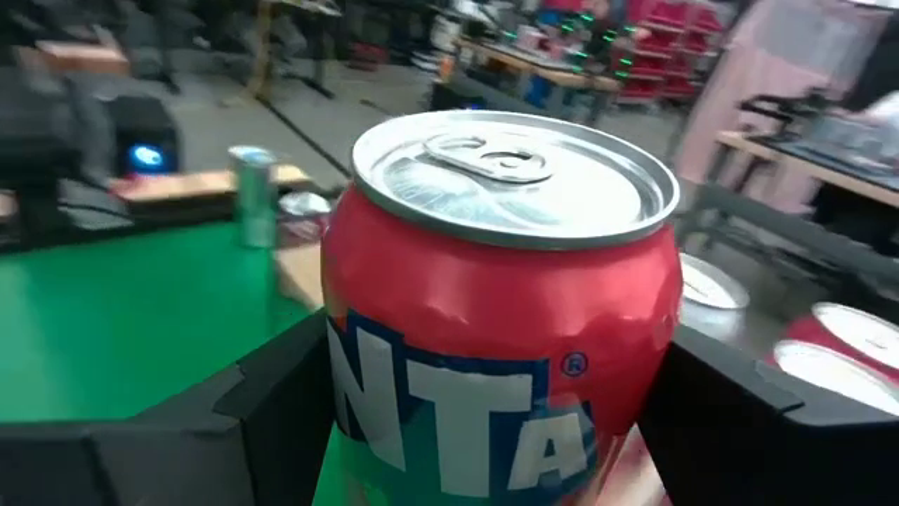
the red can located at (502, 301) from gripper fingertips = 0.048 m
